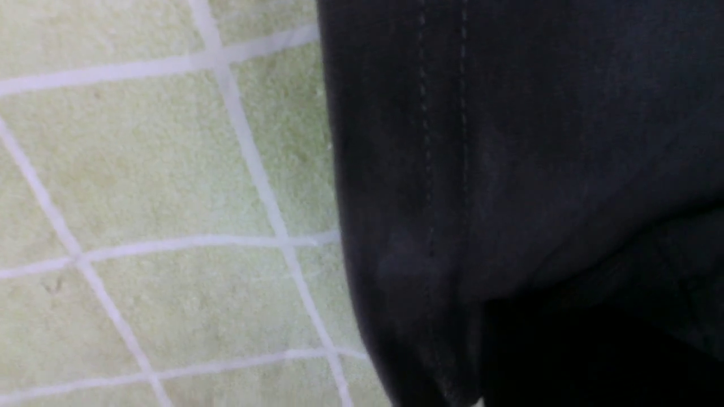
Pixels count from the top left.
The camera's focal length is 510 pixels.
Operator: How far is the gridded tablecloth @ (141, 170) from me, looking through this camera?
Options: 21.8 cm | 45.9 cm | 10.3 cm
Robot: 10.3 cm
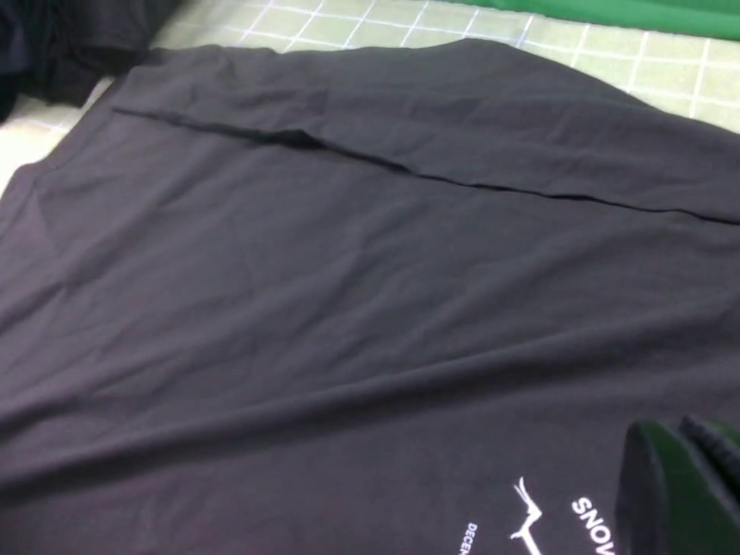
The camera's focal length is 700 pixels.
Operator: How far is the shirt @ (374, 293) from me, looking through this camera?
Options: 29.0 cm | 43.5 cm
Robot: 43.5 cm
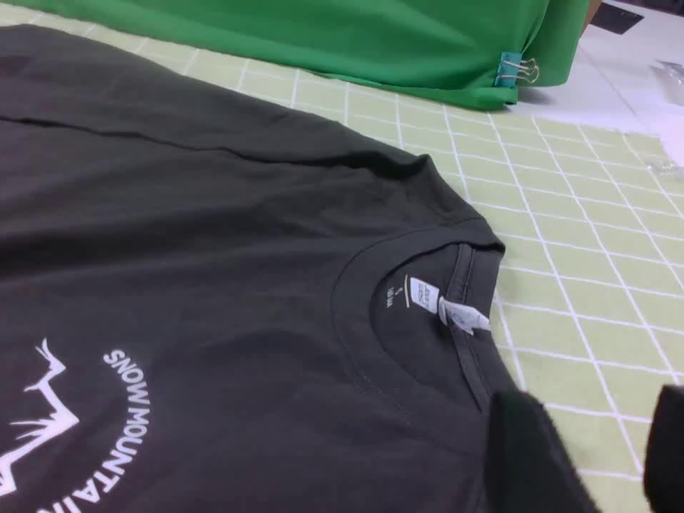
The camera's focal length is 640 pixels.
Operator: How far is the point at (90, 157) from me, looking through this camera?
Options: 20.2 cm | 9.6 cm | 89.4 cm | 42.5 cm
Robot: 42.5 cm
